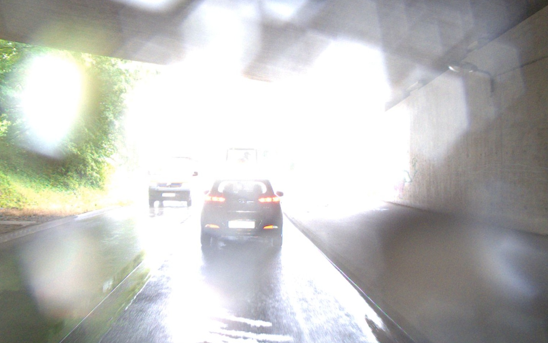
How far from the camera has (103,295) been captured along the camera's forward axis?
7655 mm

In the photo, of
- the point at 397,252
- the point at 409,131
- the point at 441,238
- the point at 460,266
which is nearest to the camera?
the point at 460,266

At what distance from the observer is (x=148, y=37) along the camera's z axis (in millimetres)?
17662

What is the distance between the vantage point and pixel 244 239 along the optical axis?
40.1 ft

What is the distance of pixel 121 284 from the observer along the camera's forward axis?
27.8 ft

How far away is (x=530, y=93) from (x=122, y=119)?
18297 mm

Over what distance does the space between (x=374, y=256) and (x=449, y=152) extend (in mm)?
9904

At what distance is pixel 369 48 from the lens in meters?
18.7

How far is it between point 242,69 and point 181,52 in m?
2.99

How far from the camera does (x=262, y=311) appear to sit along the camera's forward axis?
11.9 m

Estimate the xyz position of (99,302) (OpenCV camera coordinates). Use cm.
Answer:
(-204, 146, 721)

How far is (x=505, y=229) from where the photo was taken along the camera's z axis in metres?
14.6

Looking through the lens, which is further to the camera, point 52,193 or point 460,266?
point 52,193

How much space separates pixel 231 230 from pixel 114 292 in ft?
14.6

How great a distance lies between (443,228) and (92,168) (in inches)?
695

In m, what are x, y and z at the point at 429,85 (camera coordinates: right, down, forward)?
(5.33, -2.81, 21.52)

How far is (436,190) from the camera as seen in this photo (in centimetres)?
2088

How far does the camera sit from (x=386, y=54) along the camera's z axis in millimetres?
19444

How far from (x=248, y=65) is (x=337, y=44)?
13.1ft

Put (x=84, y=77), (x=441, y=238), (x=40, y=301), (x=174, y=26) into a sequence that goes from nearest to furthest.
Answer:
(x=40, y=301), (x=441, y=238), (x=174, y=26), (x=84, y=77)

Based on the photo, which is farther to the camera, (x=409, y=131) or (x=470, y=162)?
(x=409, y=131)

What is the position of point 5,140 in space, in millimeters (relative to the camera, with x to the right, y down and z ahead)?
(-12693, -1404, 29042)

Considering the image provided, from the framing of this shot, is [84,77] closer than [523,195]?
No
